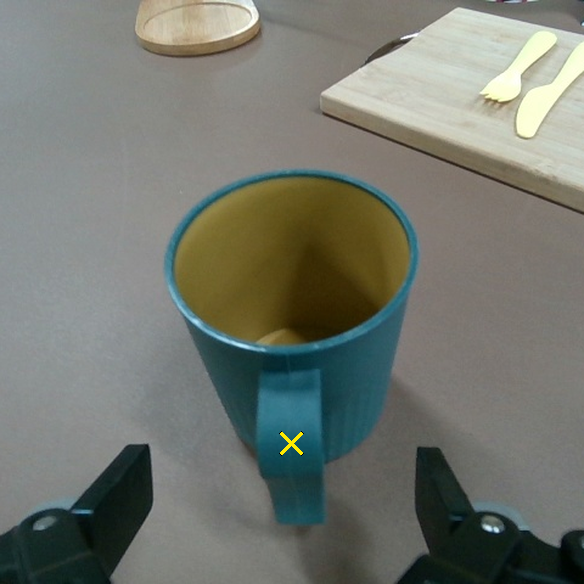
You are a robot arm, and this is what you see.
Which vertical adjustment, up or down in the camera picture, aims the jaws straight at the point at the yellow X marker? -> Up.
